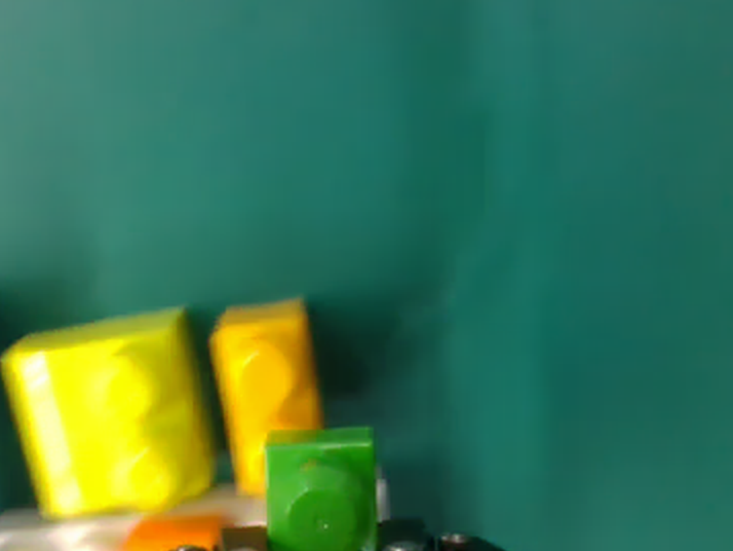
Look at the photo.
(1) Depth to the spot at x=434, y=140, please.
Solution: 14.2 inches
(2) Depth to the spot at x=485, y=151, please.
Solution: 14.3 inches
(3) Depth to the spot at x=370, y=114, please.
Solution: 14.1 inches
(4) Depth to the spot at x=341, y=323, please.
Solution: 14.6 inches
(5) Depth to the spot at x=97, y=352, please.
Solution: 12.8 inches
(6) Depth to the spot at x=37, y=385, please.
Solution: 12.9 inches
